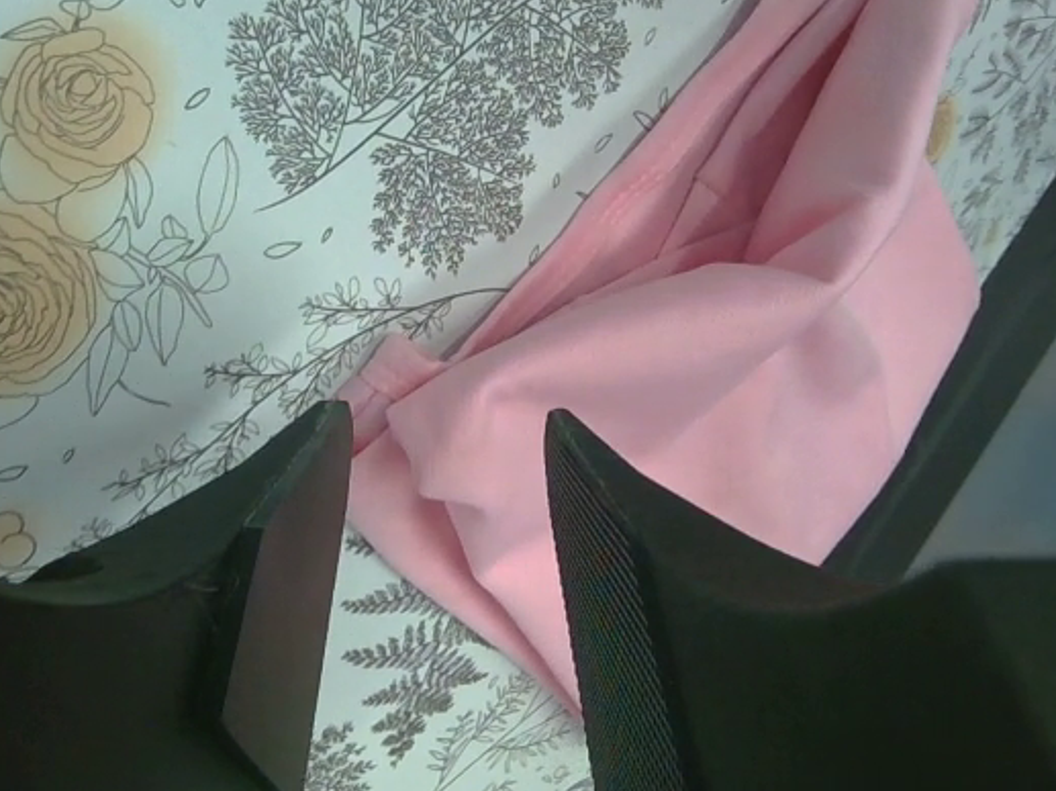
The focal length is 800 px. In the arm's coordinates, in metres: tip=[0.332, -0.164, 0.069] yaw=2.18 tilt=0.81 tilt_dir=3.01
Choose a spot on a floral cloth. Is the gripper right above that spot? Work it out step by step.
Floral cloth: pixel (188, 113)
Where the gripper would land: (309, 342)
Gap right in the image ≈ -0.025 m
Gap up in the image ≈ 0.054 m
Image right, in the arm's axes = (cos(yaw), sin(yaw)) = (cos(2.18), sin(2.18)) = (-0.572, 0.820)
Image up, in the arm's axes = (-sin(yaw), cos(yaw)) = (-0.820, -0.572)
Move = gap right · image right + gap up · image up = -0.025 · (-0.572, 0.820) + 0.054 · (-0.820, -0.572) = (-0.030, -0.051) m
Goal = tip + move = (0.332, -0.164) + (-0.030, -0.051) = (0.302, -0.215) m
Length of the move = √((-0.030)² + (-0.051)²) = 0.059 m
Lined up (within 0.02 m)? 0.059 ≥ 0.02, so no
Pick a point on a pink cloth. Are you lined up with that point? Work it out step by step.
Pink cloth: pixel (752, 307)
Where the gripper would land: (309, 342)
Gap right in the image ≈ 0.083 m
Gap up in the image ≈ 0.010 m
Image right, in the arm's axes = (cos(yaw), sin(yaw)) = (cos(2.18), sin(2.18)) = (-0.572, 0.820)
Image up, in the arm's axes = (-sin(yaw), cos(yaw)) = (-0.820, -0.572)
Move = gap right · image right + gap up · image up = 0.083 · (-0.572, 0.820) + 0.010 · (-0.820, -0.572) = (-0.056, 0.062) m
Goal = tip + move = (0.332, -0.164) + (-0.056, 0.062) = (0.276, -0.102) m
Length of the move = √((-0.056)² + 0.062²) = 0.084 m
Lined up (within 0.02 m)? 0.084 ≥ 0.02, so no
